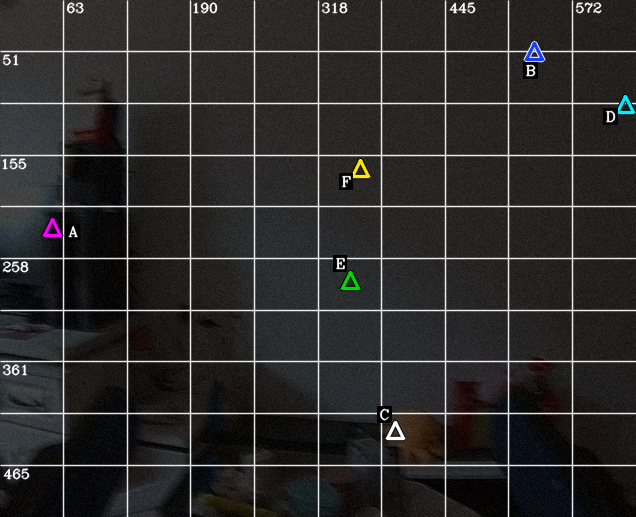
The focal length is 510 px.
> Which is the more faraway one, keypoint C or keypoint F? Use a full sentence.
When keypoint C and keypoint F are compared by camera distance, the farther is keypoint F.
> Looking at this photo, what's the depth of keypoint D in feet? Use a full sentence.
Keypoint D has a depth from the camera of 5.2 feet.
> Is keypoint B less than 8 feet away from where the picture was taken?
Yes.
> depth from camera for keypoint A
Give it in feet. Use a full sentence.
The camera is separated from keypoint A by 4.7 feet.
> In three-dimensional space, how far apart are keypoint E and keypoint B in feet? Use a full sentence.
A string stretched from keypoint E to keypoint B would measure 3.4 feet.
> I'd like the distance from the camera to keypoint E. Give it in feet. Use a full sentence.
Relative to the camera, keypoint E sits at a depth of 5.6 feet.
